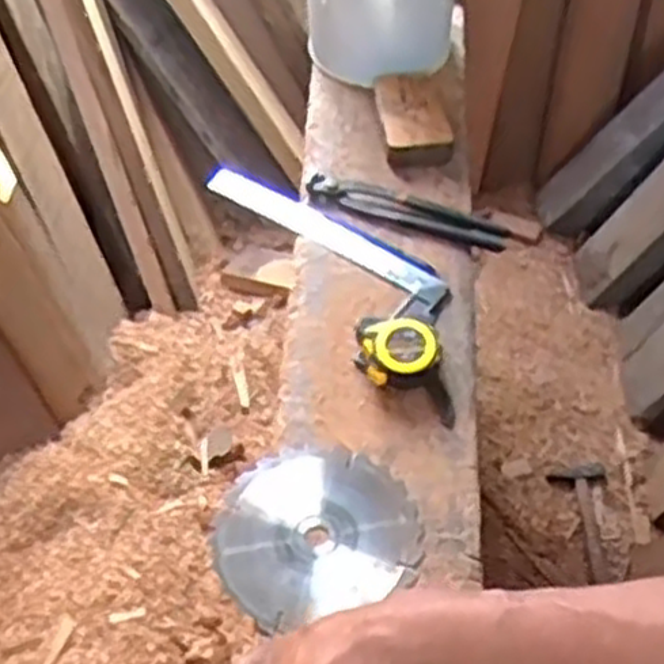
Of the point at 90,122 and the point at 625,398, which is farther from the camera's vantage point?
the point at 625,398

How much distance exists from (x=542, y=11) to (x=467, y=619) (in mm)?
1214

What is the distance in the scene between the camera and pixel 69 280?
1267 mm

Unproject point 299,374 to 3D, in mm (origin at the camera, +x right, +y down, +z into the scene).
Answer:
(-29, 39, 906)

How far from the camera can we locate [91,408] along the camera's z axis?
1.280 meters

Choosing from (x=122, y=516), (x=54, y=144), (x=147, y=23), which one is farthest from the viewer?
(x=147, y=23)

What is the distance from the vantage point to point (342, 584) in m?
0.656

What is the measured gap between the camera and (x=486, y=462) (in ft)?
4.947

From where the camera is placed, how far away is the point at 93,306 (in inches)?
52.06

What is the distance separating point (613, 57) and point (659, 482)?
0.656 meters

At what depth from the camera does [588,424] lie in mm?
1533

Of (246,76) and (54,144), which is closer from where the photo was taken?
(54,144)

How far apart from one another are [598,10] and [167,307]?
77.0cm

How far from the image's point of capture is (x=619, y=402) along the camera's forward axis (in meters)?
1.555

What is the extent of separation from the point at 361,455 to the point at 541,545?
67.9cm

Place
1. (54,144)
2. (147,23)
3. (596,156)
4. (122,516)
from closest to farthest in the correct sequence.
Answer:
(122,516)
(54,144)
(147,23)
(596,156)

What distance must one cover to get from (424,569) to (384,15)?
0.604 meters

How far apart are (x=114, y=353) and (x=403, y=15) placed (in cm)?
57.6

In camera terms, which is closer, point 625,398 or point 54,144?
point 54,144

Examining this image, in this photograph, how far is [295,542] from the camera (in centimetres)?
79.0

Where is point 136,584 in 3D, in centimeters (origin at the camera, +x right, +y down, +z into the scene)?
(-20.6, 26.8, 105.3)

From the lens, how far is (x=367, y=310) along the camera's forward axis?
3.095 ft

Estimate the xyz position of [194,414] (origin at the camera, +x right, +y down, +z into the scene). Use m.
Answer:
(-0.175, 0.107, 1.275)
